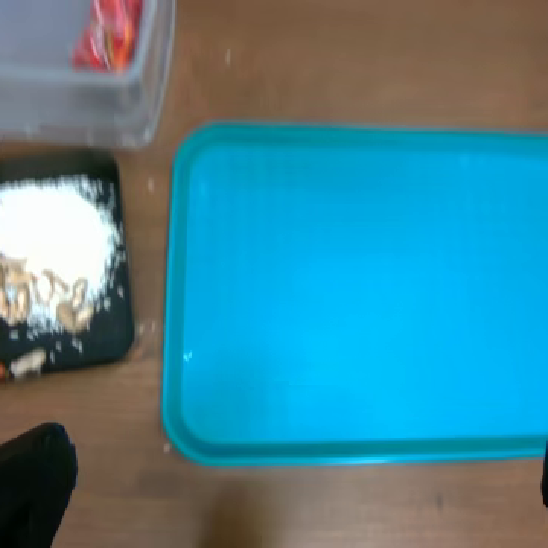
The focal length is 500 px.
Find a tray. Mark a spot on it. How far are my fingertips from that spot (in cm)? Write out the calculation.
Where the fingertips would meet: pixel (306, 451), depth ≈ 9.5 cm
Tray: pixel (395, 326), depth ≈ 45.2 cm
Ahead = object depth - fingertip depth = 45.2 - 9.5 = 35.7 cm
Right of the fingertips ≈ 7.7 cm
Down from the fingertips ≈ 1.2 cm
Straight-line distance = sqrt(ahead^2 + right^2 + down^2) = sqrt(35.7^2 + 7.7^2 + 1.2^2) = 36.5 cm
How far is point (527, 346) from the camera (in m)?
0.46
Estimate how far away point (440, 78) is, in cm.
51.3
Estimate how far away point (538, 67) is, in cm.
52.8
